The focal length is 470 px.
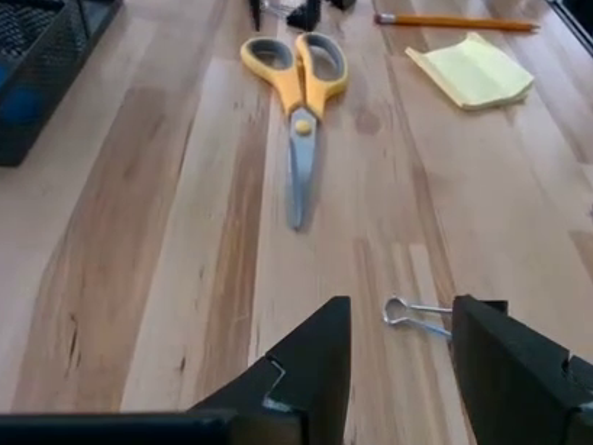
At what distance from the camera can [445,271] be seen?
234 millimetres

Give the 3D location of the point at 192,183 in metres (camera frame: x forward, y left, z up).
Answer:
(0.262, 0.054, 0.021)

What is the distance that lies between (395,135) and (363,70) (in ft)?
0.273

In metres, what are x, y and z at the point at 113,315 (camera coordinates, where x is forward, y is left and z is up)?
(0.205, 0.074, -0.038)

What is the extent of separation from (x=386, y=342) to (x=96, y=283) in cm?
12.8

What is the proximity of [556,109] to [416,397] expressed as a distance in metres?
0.293

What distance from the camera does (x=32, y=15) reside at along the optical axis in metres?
0.304

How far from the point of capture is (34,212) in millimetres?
239

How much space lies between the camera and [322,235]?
24.4 centimetres

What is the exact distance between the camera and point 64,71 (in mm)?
302

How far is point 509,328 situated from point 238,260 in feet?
0.531

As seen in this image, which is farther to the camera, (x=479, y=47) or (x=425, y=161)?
(x=479, y=47)

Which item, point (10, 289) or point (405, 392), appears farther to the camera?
point (10, 289)

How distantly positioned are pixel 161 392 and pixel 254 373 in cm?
13.0

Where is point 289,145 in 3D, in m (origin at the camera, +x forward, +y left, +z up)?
(0.294, 0.003, 0.047)

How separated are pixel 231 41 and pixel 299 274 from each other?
0.226 metres

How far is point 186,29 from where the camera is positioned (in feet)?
1.237

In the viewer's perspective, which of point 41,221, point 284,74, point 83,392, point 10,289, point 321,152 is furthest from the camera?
point 284,74

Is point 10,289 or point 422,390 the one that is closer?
point 422,390

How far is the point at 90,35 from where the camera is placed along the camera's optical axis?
339mm

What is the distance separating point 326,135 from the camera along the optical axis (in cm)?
30.5

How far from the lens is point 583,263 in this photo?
0.247m

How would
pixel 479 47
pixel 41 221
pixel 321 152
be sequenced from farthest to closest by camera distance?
1. pixel 479 47
2. pixel 321 152
3. pixel 41 221
